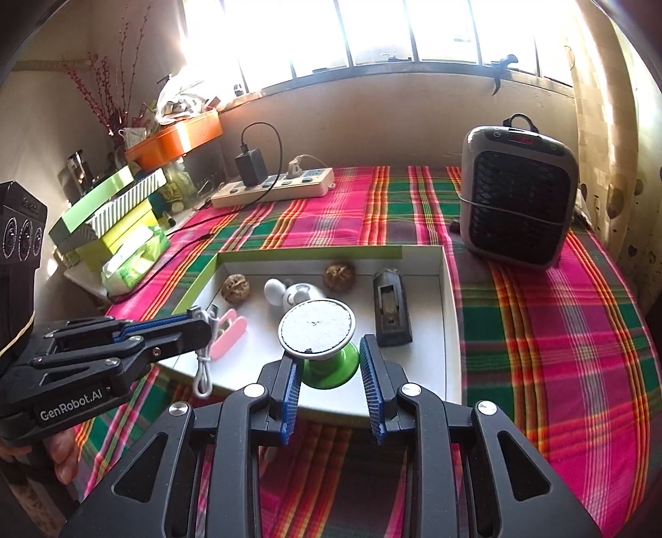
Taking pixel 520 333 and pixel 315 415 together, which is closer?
pixel 315 415

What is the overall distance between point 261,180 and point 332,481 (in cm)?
48.0

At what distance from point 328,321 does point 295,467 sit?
10.8 cm

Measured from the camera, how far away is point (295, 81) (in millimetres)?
456

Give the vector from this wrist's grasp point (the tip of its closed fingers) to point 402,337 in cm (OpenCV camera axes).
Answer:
(5.1, 0.6, 4.4)

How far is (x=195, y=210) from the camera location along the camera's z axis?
1.729 feet

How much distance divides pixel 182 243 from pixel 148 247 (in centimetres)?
6.5

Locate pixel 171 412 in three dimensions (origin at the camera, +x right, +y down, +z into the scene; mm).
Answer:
(-50, 43, 61)

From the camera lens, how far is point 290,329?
109 millimetres

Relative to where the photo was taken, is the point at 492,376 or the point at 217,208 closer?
the point at 492,376

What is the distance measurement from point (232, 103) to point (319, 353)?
0.70m

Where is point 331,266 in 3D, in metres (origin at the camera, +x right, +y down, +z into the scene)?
(0.002, -0.010, 0.229)

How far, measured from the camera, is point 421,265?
8.72 inches

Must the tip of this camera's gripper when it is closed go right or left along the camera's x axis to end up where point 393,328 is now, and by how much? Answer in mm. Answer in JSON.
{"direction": "right", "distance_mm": 44}

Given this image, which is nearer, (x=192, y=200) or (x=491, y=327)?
(x=491, y=327)

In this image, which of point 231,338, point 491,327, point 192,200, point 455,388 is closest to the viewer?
point 455,388

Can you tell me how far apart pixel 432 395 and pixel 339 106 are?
575 mm

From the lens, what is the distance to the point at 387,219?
316mm

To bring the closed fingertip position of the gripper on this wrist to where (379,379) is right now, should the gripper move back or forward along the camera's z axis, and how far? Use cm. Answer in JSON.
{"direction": "back", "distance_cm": 4.5}

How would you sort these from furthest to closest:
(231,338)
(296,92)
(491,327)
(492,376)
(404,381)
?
1. (296,92)
2. (231,338)
3. (491,327)
4. (492,376)
5. (404,381)

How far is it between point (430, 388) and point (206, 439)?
0.469ft

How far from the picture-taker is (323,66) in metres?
0.42

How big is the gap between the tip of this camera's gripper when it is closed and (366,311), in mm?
91

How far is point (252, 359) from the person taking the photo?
200 mm

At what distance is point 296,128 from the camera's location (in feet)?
1.74

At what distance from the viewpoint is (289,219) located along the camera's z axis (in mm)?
362

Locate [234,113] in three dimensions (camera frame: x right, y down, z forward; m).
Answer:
(-0.249, -0.432, 0.536)
